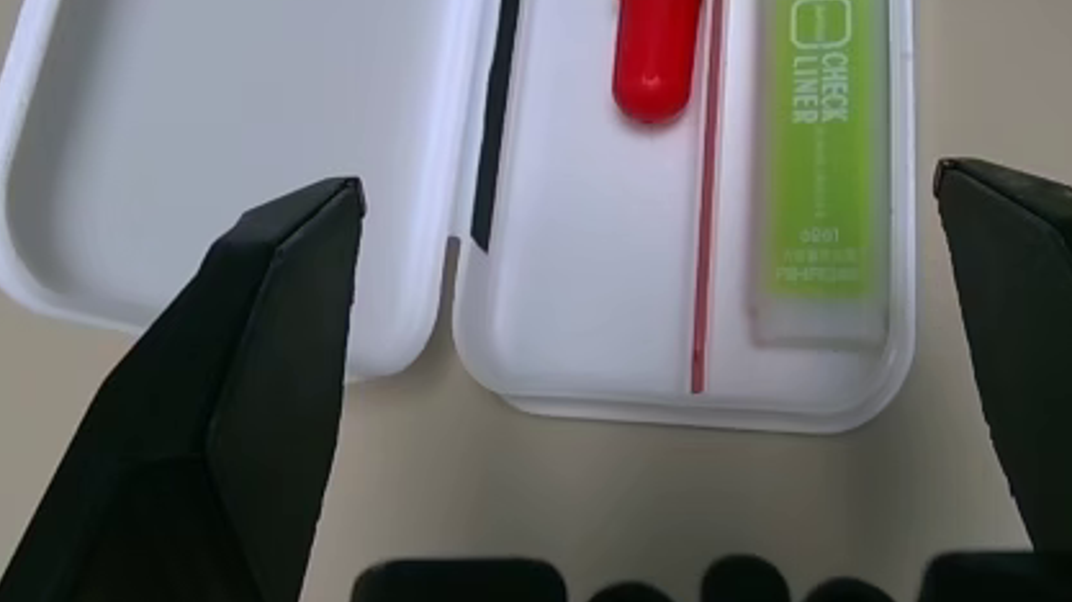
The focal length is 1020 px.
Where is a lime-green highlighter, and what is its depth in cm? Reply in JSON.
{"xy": [823, 93], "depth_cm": 19.7}
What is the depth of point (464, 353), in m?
0.199
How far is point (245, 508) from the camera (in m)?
0.085
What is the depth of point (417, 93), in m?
0.214
